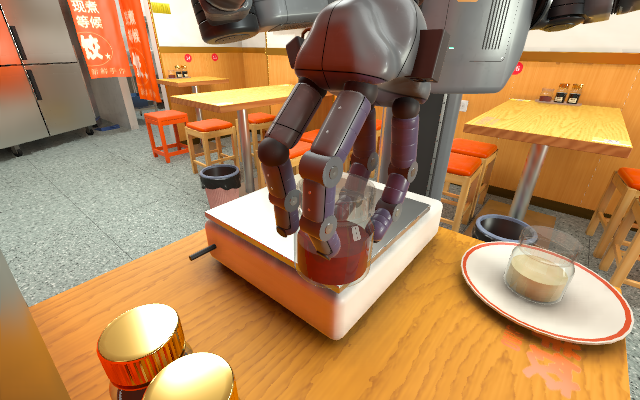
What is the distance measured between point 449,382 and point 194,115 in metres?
3.80

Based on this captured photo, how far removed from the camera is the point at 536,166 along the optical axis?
150.8 centimetres

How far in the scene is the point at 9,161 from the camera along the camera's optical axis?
307.1 cm

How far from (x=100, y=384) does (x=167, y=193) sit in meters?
2.37

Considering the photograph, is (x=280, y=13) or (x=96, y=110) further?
(x=96, y=110)

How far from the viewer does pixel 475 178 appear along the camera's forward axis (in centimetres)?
191.6

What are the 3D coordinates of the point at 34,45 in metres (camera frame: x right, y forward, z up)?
(-2.960, 3.172, 1.602)

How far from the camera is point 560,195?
2.20 m

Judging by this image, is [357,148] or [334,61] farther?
[357,148]

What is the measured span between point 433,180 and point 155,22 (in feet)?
10.58

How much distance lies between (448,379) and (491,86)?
702 mm

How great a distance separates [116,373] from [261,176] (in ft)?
6.45

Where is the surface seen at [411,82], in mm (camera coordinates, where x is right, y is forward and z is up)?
(69, 230, 88)

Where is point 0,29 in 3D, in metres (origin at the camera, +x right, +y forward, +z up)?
(-3.008, 2.880, 1.605)

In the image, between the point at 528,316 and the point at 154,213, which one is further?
the point at 154,213

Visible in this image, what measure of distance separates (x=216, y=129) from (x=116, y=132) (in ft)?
8.15

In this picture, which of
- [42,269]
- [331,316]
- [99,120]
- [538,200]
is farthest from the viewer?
[99,120]

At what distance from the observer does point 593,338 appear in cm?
34.9

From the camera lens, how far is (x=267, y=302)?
412 millimetres

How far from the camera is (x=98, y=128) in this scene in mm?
4186

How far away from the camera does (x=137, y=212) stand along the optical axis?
2.16 metres

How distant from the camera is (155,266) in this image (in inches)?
18.77

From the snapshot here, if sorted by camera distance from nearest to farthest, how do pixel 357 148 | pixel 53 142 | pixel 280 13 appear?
pixel 357 148 < pixel 280 13 < pixel 53 142
